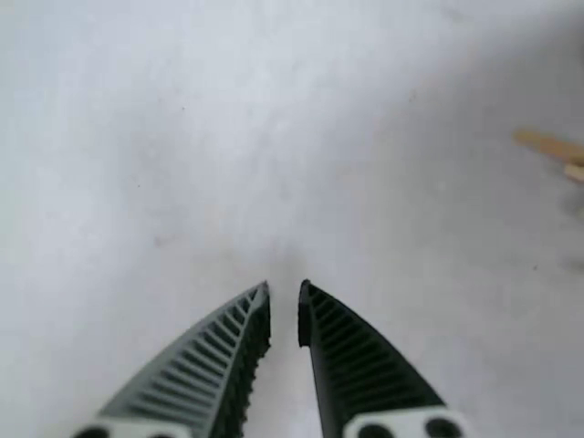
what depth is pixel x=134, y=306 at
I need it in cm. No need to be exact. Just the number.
17

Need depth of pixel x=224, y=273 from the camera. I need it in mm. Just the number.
164

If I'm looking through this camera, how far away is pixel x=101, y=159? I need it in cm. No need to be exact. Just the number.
19

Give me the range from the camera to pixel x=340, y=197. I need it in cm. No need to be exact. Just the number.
16

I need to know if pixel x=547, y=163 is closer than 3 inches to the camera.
No

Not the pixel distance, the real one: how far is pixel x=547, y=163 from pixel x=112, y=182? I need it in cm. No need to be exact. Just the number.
18

